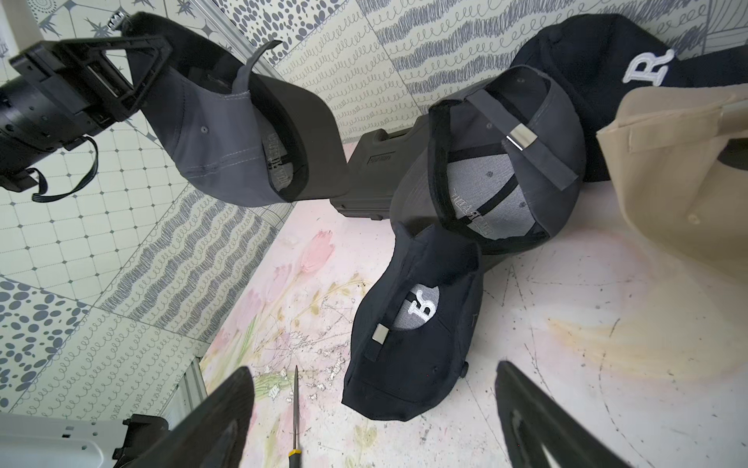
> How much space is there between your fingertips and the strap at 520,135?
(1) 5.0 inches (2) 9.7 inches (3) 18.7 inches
(2)
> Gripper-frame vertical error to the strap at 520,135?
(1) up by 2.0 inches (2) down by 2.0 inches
(1)
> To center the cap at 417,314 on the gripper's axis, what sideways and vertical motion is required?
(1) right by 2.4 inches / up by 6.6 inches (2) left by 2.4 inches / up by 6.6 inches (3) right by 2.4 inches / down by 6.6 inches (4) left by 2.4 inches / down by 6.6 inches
(3)
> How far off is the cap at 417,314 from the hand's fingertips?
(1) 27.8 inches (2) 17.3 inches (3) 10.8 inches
(3)
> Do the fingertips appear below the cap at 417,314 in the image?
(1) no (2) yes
(2)
